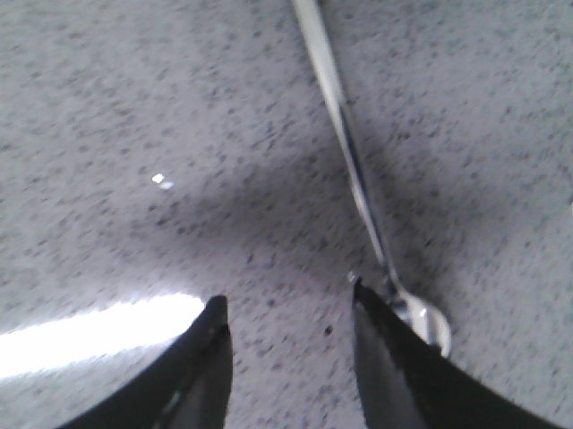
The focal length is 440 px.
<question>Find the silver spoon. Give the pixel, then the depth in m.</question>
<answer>(x=354, y=161), 0.186 metres</answer>
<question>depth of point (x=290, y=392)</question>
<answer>Approx. 0.188 metres.</answer>
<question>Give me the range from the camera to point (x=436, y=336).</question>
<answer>Approx. 0.189 metres.</answer>
